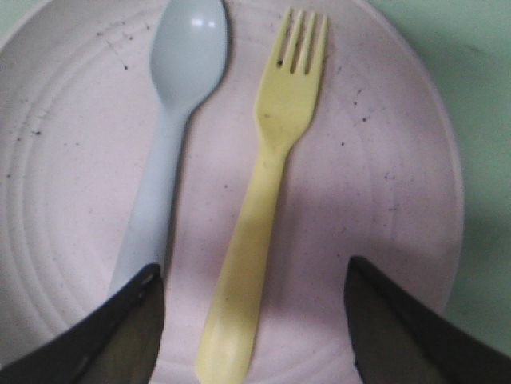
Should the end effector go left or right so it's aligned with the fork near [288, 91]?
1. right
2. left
1.
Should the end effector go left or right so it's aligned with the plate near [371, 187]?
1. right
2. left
1.
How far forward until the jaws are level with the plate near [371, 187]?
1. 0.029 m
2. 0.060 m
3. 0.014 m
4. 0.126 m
2.
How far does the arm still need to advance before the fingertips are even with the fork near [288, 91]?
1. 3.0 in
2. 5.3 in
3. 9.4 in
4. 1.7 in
1.
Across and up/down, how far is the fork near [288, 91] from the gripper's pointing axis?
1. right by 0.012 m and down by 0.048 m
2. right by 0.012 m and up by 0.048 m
2.
